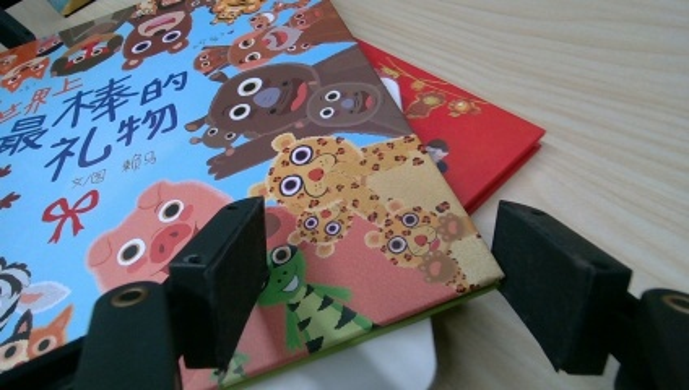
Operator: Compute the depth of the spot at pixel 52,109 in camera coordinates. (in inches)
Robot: 7.5 in
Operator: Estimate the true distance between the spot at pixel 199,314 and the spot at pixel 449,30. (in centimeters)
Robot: 19.8 cm
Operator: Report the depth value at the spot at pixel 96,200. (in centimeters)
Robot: 13.4 cm
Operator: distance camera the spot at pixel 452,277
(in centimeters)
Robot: 8.6 cm
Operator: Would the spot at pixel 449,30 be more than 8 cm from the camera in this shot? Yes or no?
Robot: yes
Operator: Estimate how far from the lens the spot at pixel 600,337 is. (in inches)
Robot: 2.5 in
